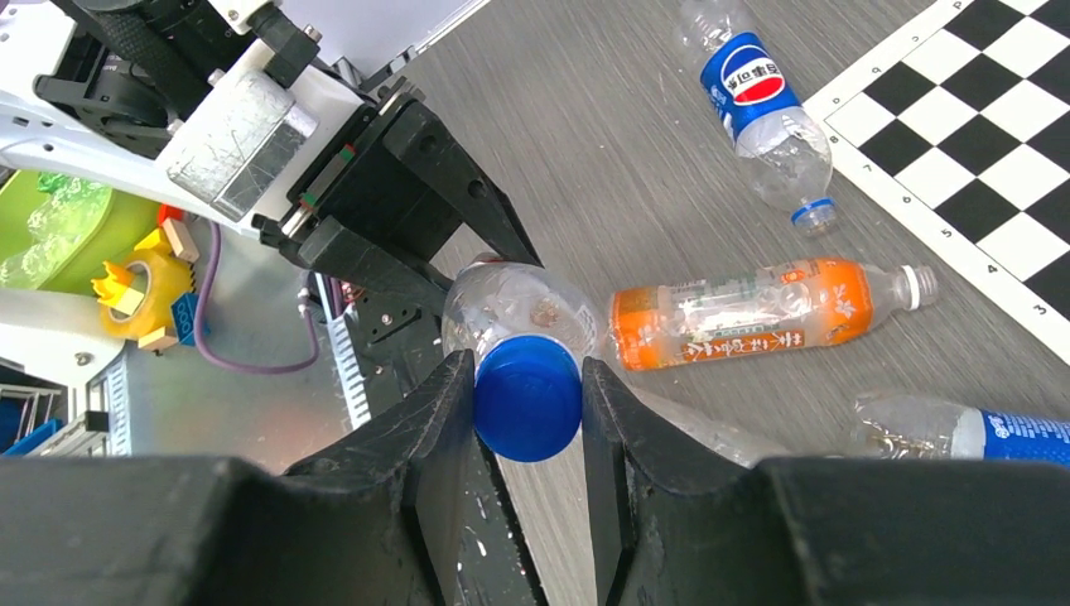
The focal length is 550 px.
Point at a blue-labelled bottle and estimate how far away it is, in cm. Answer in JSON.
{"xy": [757, 95], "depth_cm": 41.6}
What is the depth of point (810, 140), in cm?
40.0
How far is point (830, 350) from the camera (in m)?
0.402
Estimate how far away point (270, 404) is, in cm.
61.3
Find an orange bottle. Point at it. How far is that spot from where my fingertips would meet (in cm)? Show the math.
Where the fingertips would meet: pixel (526, 366), depth ~ 14.9 cm
Orange bottle: pixel (745, 313), depth ~ 37.5 cm
Forward = object depth - fingertip depth = 37.5 - 14.9 = 22.6 cm
Right of the fingertips ~ 14.6 cm
Down from the fingertips ~ -1.1 cm
Straight-line distance = sqrt(forward**2 + right**2 + down**2) = sqrt(22.6**2 + 14.6**2 + (-1.1)**2) = 26.9 cm
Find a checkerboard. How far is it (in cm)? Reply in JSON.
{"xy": [984, 139], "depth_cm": 39.6}
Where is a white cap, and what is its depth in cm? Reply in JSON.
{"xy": [910, 288], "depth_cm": 35.4}
